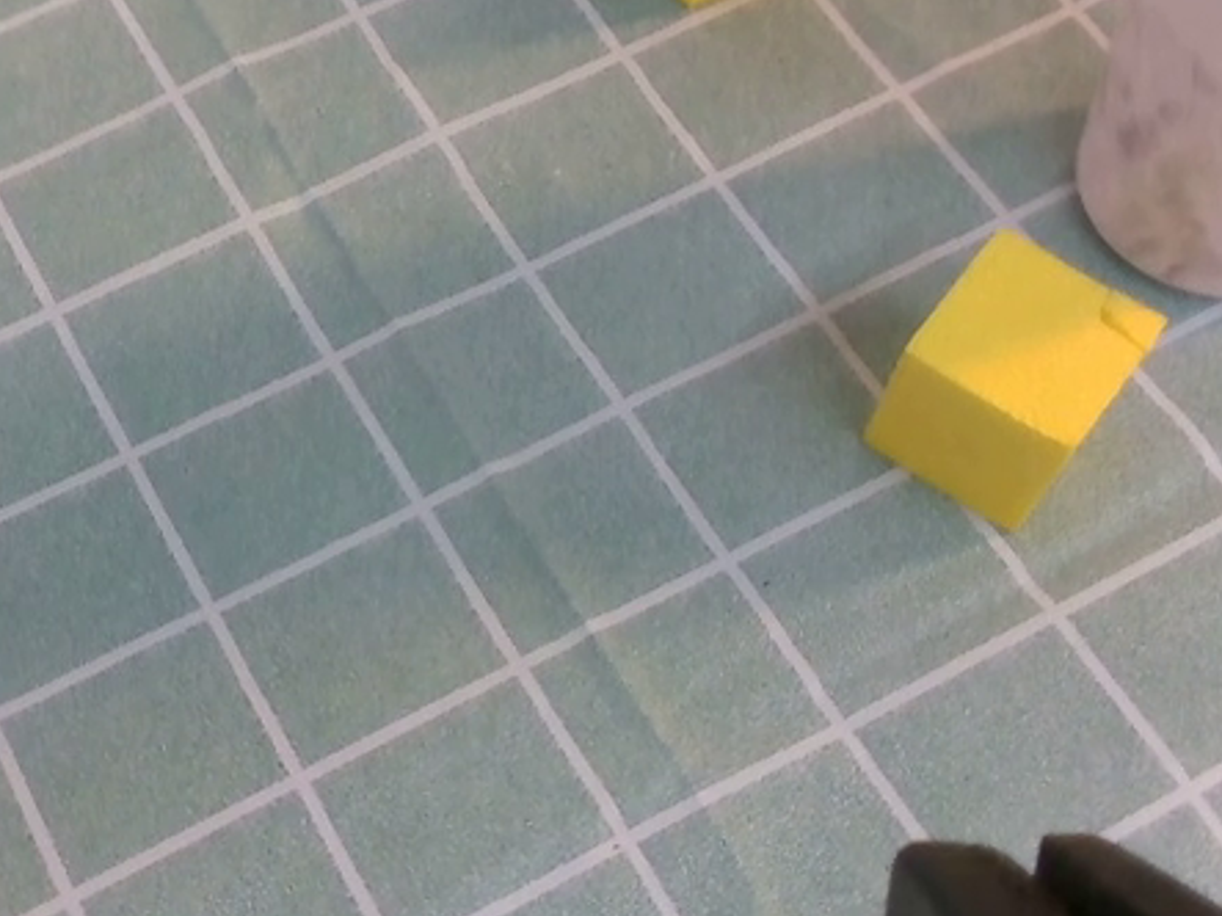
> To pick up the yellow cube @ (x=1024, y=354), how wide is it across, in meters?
0.035 m.
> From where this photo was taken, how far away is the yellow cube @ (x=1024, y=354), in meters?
0.311 m.
